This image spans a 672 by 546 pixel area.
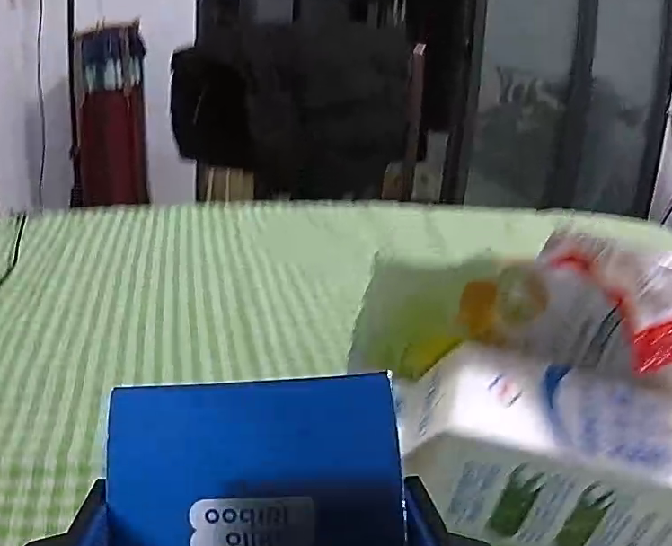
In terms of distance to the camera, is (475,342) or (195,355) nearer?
(475,342)

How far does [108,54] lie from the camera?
1.422m

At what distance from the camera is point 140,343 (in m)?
0.379

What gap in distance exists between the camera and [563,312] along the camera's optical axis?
0.264 meters

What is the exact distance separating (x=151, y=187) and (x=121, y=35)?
0.582 meters

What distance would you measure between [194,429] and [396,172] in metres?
1.160

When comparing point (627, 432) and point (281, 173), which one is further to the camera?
point (281, 173)

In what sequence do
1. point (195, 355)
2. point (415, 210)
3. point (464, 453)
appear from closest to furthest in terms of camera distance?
point (464, 453), point (195, 355), point (415, 210)

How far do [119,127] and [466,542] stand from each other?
163.7 cm

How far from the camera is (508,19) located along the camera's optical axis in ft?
6.835

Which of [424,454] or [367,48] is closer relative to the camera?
[424,454]

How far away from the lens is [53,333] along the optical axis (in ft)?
1.240

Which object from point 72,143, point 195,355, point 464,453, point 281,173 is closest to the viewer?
point 464,453

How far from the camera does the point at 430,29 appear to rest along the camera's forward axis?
3137 mm

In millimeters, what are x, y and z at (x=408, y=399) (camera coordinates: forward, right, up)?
(281, 38, -64)

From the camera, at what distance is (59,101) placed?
5.012 ft

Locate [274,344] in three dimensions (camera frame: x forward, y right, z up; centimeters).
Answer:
(40.0, -4.5, -5.2)

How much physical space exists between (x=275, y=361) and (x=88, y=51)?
1.422 metres

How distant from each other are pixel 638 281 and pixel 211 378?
26.1 centimetres

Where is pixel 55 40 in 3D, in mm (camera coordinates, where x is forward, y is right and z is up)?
(1440, -820, 748)

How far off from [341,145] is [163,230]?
1.934 feet

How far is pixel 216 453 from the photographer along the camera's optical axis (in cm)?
9.9

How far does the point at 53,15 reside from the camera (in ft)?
4.614
